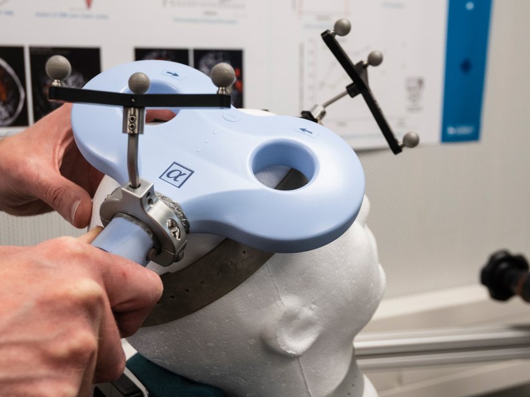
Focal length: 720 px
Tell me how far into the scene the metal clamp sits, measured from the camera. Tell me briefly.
I'd estimate 41.5 centimetres.
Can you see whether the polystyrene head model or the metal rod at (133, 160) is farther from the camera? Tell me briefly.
Looks like the polystyrene head model.
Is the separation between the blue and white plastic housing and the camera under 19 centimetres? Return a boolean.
false
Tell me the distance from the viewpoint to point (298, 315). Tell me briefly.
Its depth is about 49.3 centimetres.
